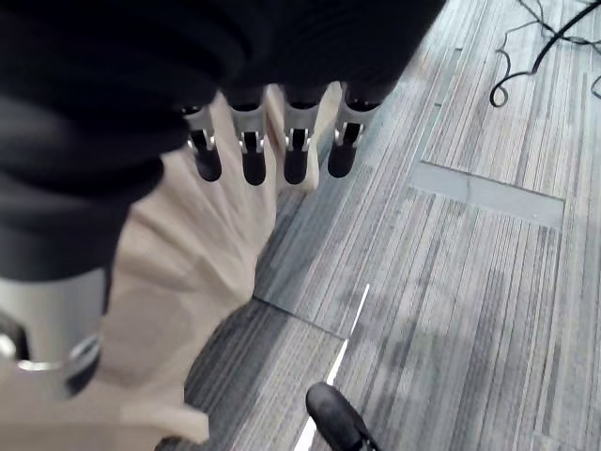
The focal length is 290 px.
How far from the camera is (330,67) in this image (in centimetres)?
7.1

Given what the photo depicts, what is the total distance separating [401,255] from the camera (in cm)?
63.1

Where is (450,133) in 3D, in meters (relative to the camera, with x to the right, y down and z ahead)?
(0.400, -0.278, 0.754)

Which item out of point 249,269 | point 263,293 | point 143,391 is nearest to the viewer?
point 143,391

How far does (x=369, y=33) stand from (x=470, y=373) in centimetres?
62.1

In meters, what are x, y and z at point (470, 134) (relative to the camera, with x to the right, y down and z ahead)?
(0.445, -0.272, 0.747)

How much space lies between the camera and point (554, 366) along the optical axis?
519 mm

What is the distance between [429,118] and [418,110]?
41 millimetres

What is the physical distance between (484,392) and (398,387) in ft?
0.475

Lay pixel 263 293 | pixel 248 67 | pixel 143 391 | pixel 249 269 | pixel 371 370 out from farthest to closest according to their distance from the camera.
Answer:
pixel 263 293, pixel 371 370, pixel 249 269, pixel 143 391, pixel 248 67

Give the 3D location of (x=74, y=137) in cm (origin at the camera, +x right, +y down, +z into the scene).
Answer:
(-3.6, -1.7, 4.9)

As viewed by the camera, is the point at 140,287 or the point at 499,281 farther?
the point at 499,281

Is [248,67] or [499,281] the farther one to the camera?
[499,281]

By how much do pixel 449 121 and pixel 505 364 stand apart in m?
0.587

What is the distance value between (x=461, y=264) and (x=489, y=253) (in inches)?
2.55

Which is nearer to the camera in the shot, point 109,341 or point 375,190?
point 109,341

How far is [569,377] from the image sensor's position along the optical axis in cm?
51.0

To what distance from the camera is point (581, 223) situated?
2.027 feet

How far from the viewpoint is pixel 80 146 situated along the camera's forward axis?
5.0 centimetres

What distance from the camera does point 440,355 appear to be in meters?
0.545

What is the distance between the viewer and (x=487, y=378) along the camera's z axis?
524mm

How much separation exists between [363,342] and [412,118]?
1.955 feet

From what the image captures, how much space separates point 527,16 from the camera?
90.2 cm
